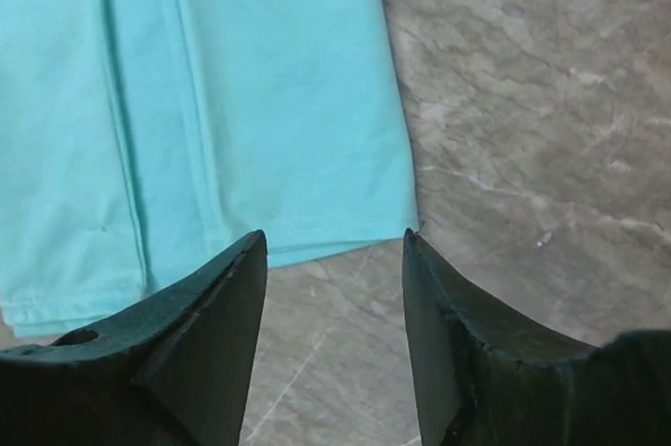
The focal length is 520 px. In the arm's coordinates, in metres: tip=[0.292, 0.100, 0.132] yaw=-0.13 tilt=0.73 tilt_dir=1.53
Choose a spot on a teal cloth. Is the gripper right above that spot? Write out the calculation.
Teal cloth: pixel (158, 40)
Spot straight below the gripper: (360, 181)
Error right in the image ~ -0.106 m
Error up in the image ~ 0.073 m
Image right, in the arm's axes = (cos(yaw), sin(yaw)) = (cos(-0.13), sin(-0.13)) = (0.992, -0.130)
Image up, in the arm's axes = (-sin(yaw), cos(yaw)) = (0.130, 0.992)
Move = error right * image right + error up * image up = -0.106 * (0.992, -0.130) + 0.073 * (0.130, 0.992) = (-0.096, 0.086) m
New position = tip + move = (0.292, 0.100) + (-0.096, 0.086) = (0.196, 0.186) m
Distance to move = sqrt((-0.096)**2 + 0.086**2) = 0.129 m
Lined up (within 0.02 m)? 0.129 >= 0.02, so no
